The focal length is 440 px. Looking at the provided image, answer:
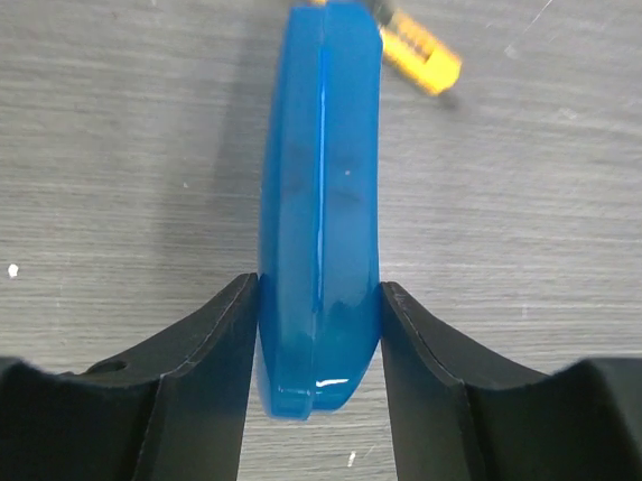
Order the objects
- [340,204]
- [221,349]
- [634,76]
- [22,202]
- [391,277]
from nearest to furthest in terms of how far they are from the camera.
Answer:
1. [221,349]
2. [340,204]
3. [22,202]
4. [391,277]
5. [634,76]

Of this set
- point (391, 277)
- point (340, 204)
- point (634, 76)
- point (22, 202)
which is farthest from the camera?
point (634, 76)

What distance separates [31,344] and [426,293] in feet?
0.623

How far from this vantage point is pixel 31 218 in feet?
0.627

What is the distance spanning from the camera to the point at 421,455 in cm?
8.5

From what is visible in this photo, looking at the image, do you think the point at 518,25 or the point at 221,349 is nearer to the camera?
the point at 221,349

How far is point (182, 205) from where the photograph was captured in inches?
8.04

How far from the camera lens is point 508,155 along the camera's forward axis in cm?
24.0

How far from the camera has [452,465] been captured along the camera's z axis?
6.7 centimetres

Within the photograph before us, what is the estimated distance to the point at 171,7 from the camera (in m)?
0.197

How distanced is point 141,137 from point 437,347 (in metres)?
0.167

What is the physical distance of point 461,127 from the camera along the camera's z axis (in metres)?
0.232

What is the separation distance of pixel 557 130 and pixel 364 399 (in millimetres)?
185

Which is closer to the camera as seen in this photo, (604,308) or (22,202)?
(22,202)

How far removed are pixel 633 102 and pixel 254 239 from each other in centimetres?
23.7

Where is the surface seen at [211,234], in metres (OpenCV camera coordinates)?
(-0.052, -0.003, 0.208)

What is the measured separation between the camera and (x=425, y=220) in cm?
23.1

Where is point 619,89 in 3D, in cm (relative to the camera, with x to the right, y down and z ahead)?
(17.5, -8.9, 25.3)

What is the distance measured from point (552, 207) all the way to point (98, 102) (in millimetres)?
242

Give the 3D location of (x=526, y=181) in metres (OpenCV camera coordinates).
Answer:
(0.115, -0.033, 0.243)

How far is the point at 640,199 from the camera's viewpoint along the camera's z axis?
26.2 centimetres

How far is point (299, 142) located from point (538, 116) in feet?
0.548

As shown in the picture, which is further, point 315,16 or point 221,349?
point 315,16
